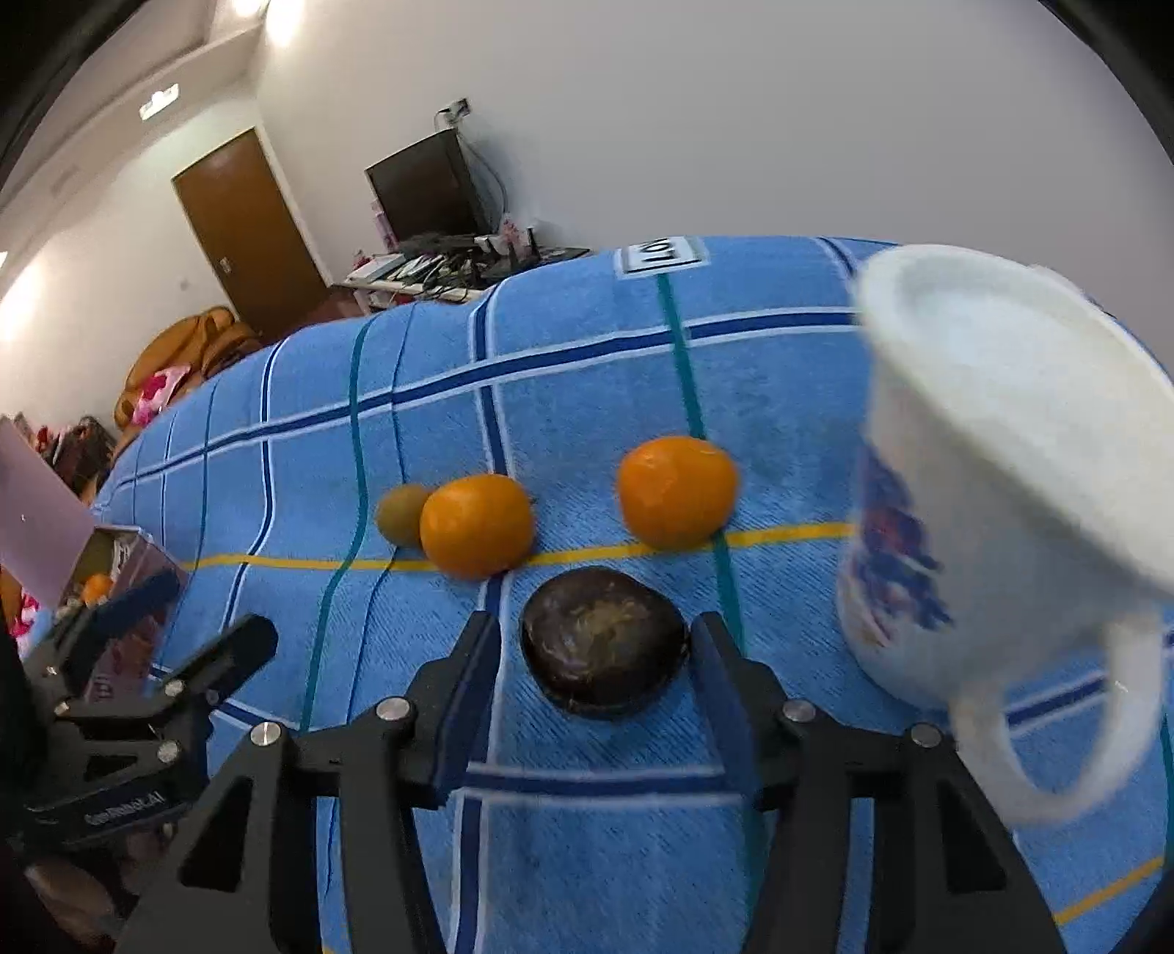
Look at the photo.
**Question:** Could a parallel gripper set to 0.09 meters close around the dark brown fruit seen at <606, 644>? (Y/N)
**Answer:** Y

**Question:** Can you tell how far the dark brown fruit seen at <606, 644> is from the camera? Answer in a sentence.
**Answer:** From the lens, the dark brown fruit seen at <606, 644> is about 10.2 centimeters away.

